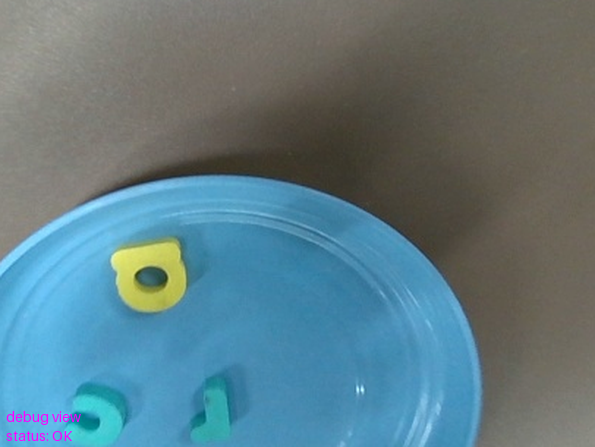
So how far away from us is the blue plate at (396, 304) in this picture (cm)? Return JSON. {"result_cm": 20.9}
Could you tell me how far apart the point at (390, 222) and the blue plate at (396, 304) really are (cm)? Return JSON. {"result_cm": 3.0}
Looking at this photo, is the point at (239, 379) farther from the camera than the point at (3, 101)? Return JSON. {"result": true}
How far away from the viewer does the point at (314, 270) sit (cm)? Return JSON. {"result_cm": 20.4}
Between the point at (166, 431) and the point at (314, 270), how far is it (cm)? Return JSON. {"result_cm": 8.8}
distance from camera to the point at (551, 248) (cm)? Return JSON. {"result_cm": 22.7}
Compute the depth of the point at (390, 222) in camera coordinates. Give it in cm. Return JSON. {"result_cm": 21.4}
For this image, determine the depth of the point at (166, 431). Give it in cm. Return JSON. {"result_cm": 21.7}
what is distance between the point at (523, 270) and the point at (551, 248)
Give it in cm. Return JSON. {"result_cm": 1.3}
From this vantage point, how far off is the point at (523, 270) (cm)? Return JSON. {"result_cm": 22.8}
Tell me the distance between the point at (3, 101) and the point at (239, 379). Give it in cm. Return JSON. {"result_cm": 12.9}
